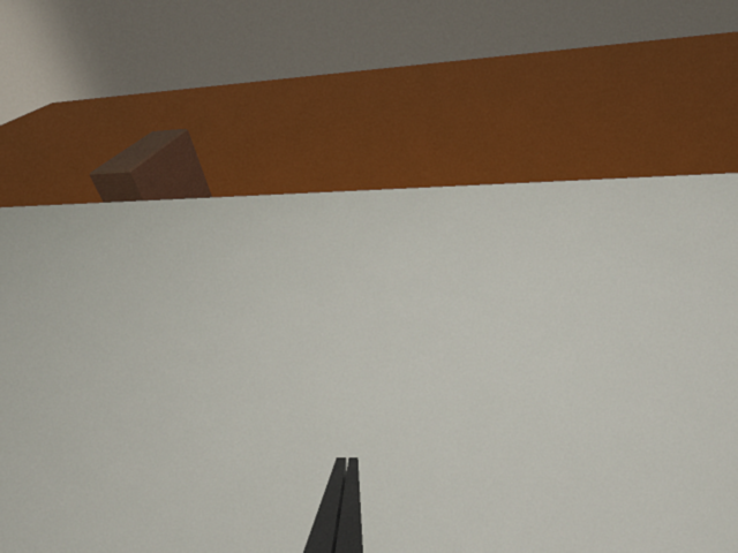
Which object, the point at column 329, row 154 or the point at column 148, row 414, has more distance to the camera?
The point at column 329, row 154.

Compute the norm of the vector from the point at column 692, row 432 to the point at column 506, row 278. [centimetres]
15.2 cm.

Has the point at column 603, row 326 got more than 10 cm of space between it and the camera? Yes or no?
Yes.

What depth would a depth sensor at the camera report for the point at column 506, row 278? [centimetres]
35.2 cm.

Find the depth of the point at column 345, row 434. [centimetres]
26.0 cm.

